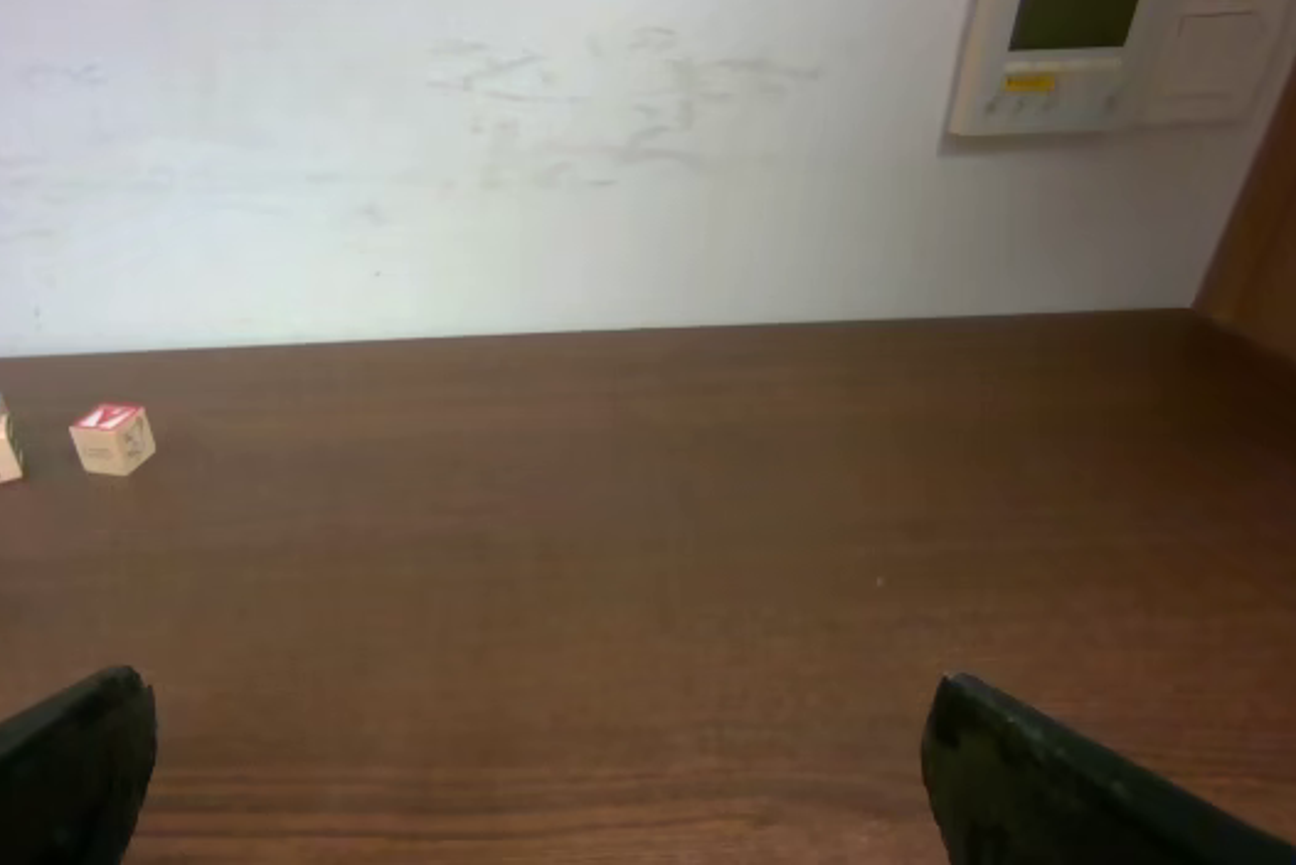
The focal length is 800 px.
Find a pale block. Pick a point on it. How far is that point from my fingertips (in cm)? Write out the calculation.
Where the fingertips would meet: pixel (533, 712), depth: about 9.5 cm
Pale block: pixel (112, 434), depth: about 46.0 cm
Forward = object depth - fingertip depth = 46.0 - 9.5 = 36.5 cm
Right of the fingertips: about -24.4 cm
Down from the fingertips: about -2.6 cm
Distance = sqrt(forward^2 + right^2 + down^2) = sqrt(36.5^2 + (-24.4)^2 + (-2.6)^2) = 44.0 cm
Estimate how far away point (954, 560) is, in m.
0.382
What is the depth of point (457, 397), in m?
0.550
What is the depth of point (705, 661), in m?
0.330
